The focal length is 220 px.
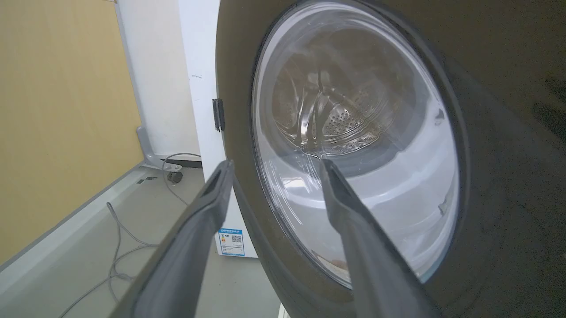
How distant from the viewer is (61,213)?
704mm

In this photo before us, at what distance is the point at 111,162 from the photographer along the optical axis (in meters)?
0.887

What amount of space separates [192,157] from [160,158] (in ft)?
0.526

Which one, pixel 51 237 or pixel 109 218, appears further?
pixel 109 218

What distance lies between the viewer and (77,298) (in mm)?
552

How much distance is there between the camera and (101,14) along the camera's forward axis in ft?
2.528

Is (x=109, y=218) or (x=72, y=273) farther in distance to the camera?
(x=109, y=218)

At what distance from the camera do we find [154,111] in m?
1.026

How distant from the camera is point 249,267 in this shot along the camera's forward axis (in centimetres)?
63.7

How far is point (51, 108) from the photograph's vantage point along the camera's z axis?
650 mm

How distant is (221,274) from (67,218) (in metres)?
0.599

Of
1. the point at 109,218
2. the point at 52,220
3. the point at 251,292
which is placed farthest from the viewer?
the point at 109,218

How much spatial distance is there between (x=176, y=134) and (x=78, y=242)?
56.8cm

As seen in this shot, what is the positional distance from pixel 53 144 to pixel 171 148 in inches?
18.79

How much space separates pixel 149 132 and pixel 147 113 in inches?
3.82

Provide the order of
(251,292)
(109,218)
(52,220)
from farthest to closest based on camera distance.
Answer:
(109,218), (52,220), (251,292)

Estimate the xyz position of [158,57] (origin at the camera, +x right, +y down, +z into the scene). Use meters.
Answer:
(-0.525, -0.419, 0.913)

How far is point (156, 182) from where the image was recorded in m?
1.050

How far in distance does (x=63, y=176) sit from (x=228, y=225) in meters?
0.624

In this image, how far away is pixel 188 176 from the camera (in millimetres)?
1083

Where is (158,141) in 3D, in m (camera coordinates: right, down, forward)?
(-0.620, -0.068, 1.098)

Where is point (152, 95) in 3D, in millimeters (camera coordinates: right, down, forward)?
(-592, -274, 992)
